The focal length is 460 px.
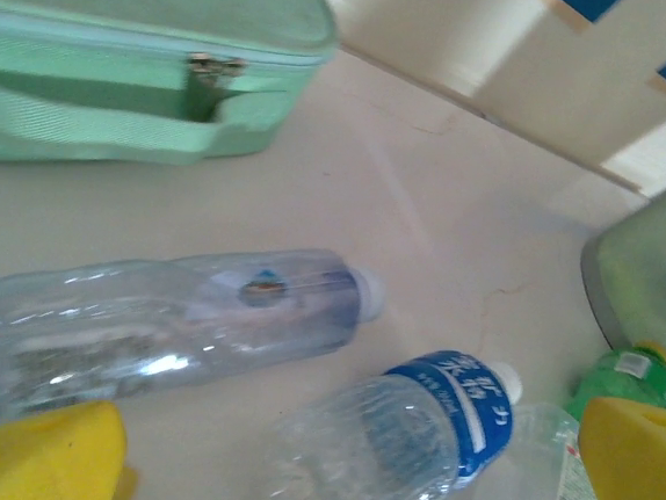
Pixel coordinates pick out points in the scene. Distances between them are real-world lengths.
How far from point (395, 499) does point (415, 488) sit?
1.2cm

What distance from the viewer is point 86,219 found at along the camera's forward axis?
8.97 inches

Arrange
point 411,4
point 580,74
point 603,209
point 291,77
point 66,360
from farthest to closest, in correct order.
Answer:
point 603,209
point 580,74
point 411,4
point 291,77
point 66,360

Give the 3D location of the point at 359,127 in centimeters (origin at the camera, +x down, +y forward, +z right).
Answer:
(-10.4, 38.5, 2.2)

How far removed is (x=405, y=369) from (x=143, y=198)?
165 mm

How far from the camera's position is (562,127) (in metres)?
0.59

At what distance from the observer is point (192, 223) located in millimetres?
257

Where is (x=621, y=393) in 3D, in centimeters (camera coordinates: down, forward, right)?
(9.9, 30.7, 19.9)

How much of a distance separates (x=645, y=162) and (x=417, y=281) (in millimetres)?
546

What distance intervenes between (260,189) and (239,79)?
8.2 centimetres

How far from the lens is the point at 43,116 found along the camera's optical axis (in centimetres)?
18.9

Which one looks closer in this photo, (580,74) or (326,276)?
(326,276)

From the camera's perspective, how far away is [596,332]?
1.375ft

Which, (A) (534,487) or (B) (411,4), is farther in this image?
(B) (411,4)

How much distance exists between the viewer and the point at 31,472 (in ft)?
0.23

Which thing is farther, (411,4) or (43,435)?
(411,4)

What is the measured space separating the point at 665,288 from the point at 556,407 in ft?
0.73

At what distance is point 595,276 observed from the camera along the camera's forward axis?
0.44 meters

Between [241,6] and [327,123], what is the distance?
14.3 cm

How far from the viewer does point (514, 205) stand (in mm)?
456

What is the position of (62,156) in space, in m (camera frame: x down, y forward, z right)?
(-0.044, 0.214, -0.126)

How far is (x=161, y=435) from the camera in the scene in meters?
0.20

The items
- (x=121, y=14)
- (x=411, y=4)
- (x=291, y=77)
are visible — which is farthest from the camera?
(x=411, y=4)
